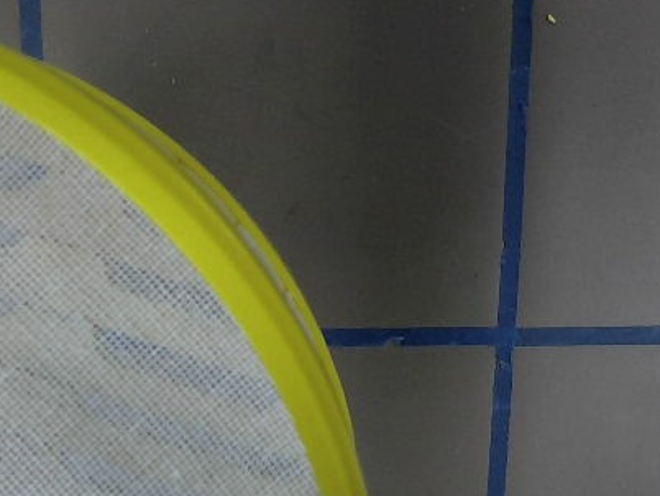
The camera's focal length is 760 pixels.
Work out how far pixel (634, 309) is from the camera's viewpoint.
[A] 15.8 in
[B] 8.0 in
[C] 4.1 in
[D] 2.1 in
A
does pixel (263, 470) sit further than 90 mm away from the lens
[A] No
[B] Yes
B
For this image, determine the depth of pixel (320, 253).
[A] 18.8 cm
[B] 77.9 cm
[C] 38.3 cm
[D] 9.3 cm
C
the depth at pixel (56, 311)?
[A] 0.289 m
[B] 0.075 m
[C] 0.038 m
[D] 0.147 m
D
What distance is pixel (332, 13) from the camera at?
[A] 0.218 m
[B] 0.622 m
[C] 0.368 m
C
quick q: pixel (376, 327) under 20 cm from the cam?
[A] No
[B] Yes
A
